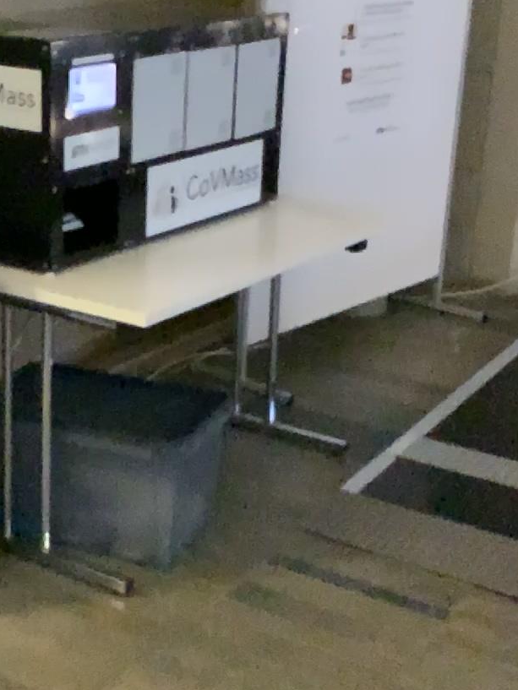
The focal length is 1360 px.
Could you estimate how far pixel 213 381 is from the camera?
4.04 m

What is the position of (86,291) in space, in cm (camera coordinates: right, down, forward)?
(-37, -11, 291)

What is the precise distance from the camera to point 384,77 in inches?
181

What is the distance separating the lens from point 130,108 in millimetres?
3206

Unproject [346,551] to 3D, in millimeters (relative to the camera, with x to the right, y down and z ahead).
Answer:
(213, 510, 3372)

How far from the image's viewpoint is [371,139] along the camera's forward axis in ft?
15.3

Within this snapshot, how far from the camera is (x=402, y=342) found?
4.83 metres

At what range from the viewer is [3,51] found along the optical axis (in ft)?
9.85

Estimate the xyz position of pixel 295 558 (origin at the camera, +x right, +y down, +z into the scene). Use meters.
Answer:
(0.09, 0.52, 3.33)

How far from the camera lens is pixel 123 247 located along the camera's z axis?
3.23 m

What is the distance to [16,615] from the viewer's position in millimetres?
2982

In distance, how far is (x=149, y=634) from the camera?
2.94 m
